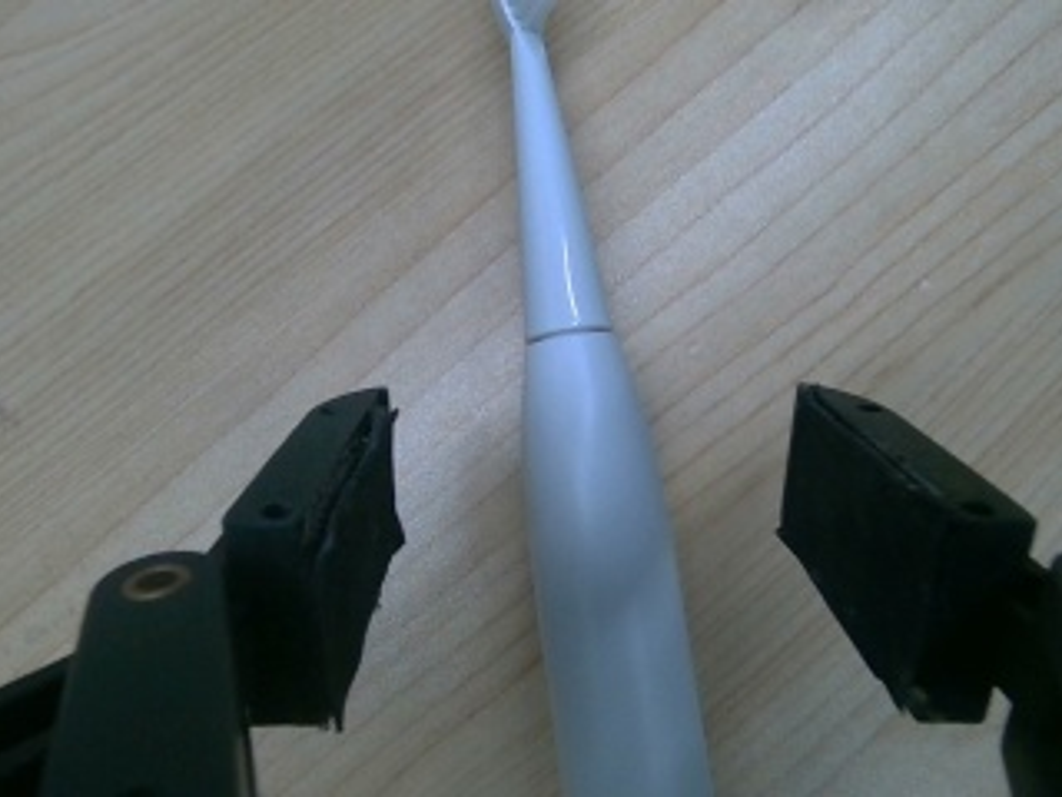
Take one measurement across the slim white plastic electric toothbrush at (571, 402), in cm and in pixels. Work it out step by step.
Actual size ≈ 2.0 cm
Edges: (521, 410), (636, 394)
Size in the image = √((636 - 521)² + (410 - 394)²) = 116 px
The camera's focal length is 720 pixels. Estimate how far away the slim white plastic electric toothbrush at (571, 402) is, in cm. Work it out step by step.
Distance from the camera = focal length · actual size / size in the image = 720 · 2.0 / 116 = 12.4 cm
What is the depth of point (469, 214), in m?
0.145
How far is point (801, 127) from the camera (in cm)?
13.9
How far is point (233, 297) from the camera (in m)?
0.149
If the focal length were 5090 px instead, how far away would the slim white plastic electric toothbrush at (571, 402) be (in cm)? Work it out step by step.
Distance from the camera = focal length · actual size / size in the image = 5090 · 2.0 / 116 = 87.8 cm
